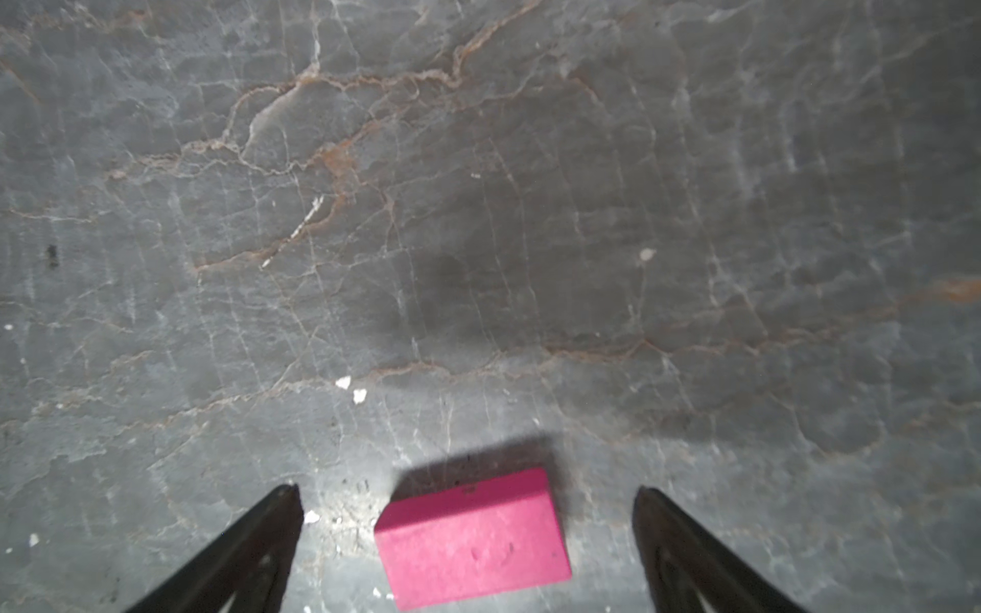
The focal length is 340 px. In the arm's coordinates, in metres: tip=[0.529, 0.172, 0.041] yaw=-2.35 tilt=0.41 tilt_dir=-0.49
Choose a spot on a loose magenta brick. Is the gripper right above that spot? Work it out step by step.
Loose magenta brick: at (471, 542)
Where the gripper would land: (484, 455)
Offset right in the image ≈ -0.002 m
Offset up in the image ≈ -0.020 m
Image right, in the arm's axes = (cos(yaw), sin(yaw)) = (cos(-2.35), sin(-2.35)) = (-0.703, -0.711)
Image up, in the arm's axes = (-sin(yaw), cos(yaw)) = (0.711, -0.703)
Move = offset right × image right + offset up × image up = -0.002 × (-0.703, -0.711) + (-0.020) × (0.711, -0.703) = (-0.013, 0.015) m
Goal = tip + move = (0.529, 0.172) + (-0.013, 0.015) = (0.516, 0.187) m
Length of the move = √((-0.013)² + 0.015²) = 0.01985 m
Lined up (within 0.02 m)? 0.01985 < 0.02, so yes
